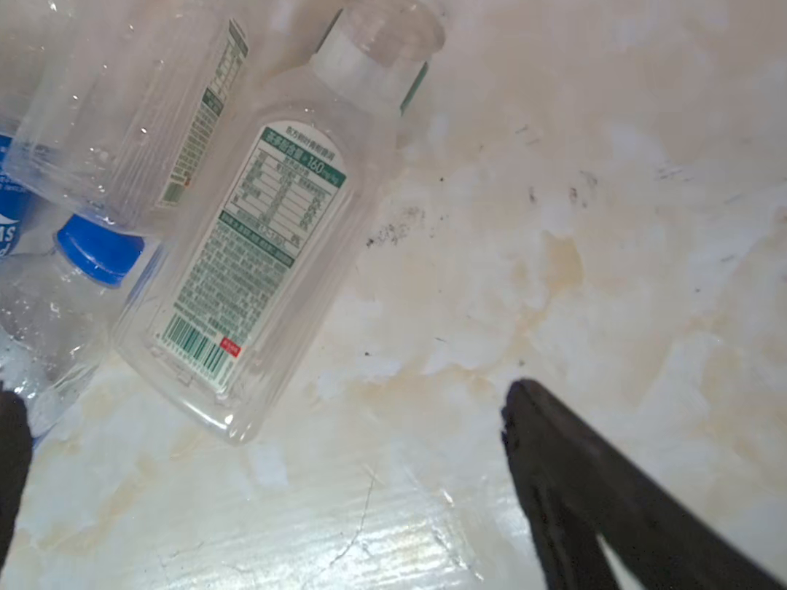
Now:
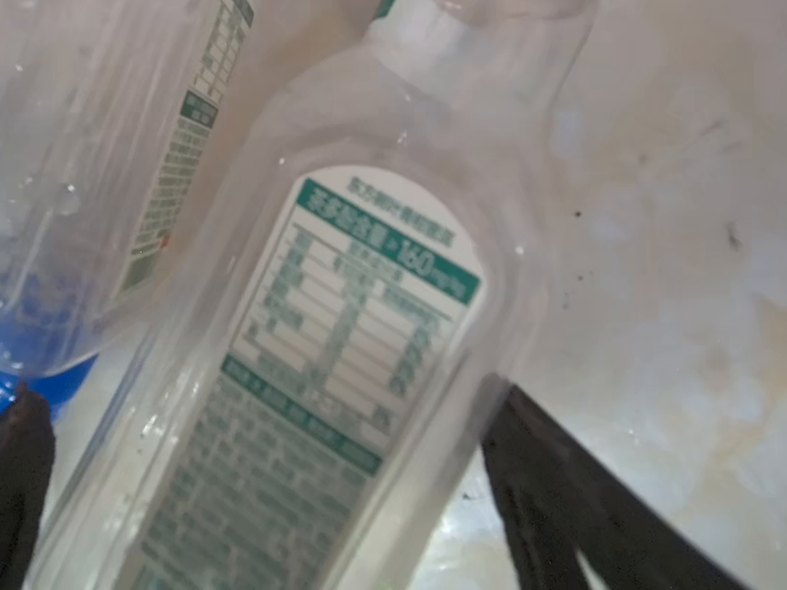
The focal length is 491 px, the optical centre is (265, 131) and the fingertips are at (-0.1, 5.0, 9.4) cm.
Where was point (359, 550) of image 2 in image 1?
[282, 302]
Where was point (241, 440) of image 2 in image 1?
[227, 251]
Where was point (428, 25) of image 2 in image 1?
[339, 57]
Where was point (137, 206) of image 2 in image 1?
[177, 146]
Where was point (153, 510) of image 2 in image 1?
[180, 286]
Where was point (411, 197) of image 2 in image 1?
[315, 136]
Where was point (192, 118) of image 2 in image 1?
[208, 105]
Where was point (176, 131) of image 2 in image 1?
[199, 110]
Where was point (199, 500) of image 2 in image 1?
[204, 280]
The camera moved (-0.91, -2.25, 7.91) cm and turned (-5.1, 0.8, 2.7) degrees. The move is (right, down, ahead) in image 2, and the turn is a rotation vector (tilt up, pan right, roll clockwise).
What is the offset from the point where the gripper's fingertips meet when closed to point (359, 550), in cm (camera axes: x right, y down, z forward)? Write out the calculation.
In image 1: (282, 302)
Lens distortion: small
Corrected for the turn = (282, 302) rotated by (5.1, -0.8, -2.7) degrees = (282, 253)
Shift in y = 253 - 550 = -297 px
Pixels from centre = 253 - 131 = 122 px
Depth = (focal length × move down - pixels from centre × move ahead) / shift = (491 × (-2.25) - 122 × 7.91) / (-297) = (-1104.75 - 965.02) / (-297) = -2069.77 / (-297) = 7.0 cm
Right of the camera ≈ 1.3 cm
Down from the camera ≈ 5.6 cm
From the fingertips = (right, down, depth) - fingertips = (1.3, 5.6, 7.0) - (-0.1, 5.0, 9.4) = (1.4, 0.6, -2.4) cm
Would the fingertips close on that exact spot? yes
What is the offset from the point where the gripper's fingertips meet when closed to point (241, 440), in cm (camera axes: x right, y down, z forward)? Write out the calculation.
In image 1: (227, 251)
Lens distortion: small
Corrected for the turn = (227, 251) rotated by (5.1, -0.8, -2.7) degrees = (225, 207)
Shift in y = 207 - 440 = -233 px
Pixels from centre = 207 - 131 = 76 px
Depth = (focal length × move down - pixels from centre × move ahead) / shift = (491 × (-2.25) - 76 × 7.91) / (-233) = (-1104.75 - 601.16) / (-233) = -1705.91 / (-233) = 7.3 cm
Right of the camera ≈ -0.4 cm
Down from the camera ≈ 4.3 cm
From the fingertips = (right, down, depth) - fingertips = (-0.4, 4.3, 7.3) - (-0.1, 5.0, 9.4) = (-0.3, -0.7, -2.1) cm
Would the fingertips close on that exact spot? maybe
